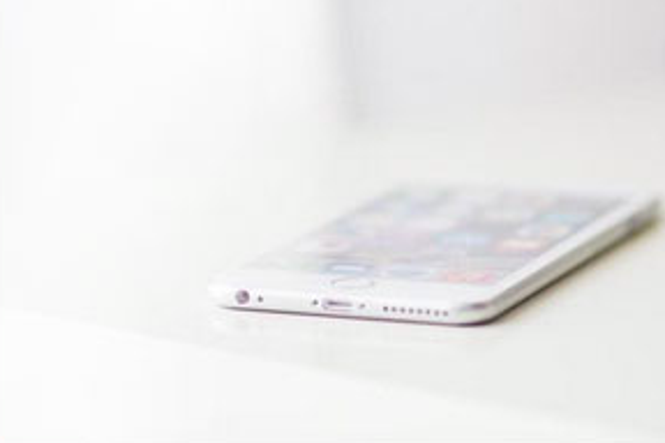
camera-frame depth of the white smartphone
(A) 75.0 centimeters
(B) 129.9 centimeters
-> (A)
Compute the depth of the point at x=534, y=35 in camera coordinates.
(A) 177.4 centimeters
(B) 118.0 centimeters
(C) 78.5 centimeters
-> (B)
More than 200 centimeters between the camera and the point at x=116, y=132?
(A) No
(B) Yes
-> (A)
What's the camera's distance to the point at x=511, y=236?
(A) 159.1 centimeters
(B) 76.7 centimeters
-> (B)
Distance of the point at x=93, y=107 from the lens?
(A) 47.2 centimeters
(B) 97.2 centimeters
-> (B)
